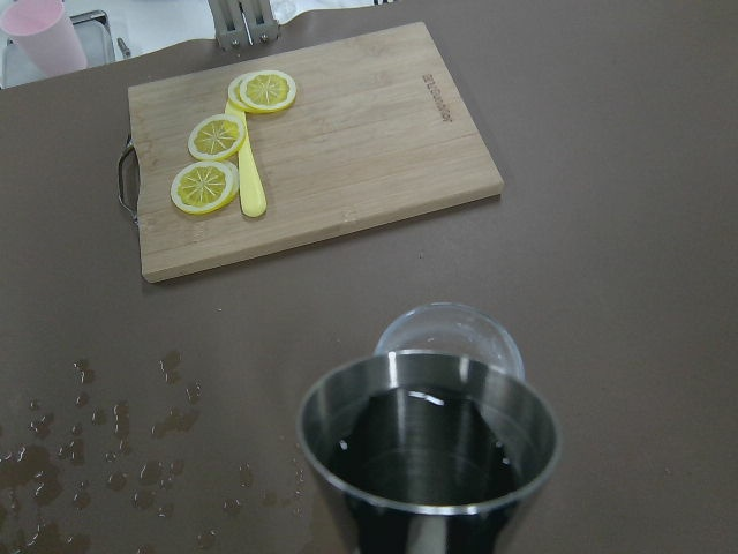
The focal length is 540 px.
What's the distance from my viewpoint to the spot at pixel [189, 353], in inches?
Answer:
17
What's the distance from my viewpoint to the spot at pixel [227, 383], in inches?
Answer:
17
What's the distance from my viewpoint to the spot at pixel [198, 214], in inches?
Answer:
19
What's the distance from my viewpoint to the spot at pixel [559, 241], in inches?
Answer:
19
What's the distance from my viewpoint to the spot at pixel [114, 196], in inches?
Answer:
20
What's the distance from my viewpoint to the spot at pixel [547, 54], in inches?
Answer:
23
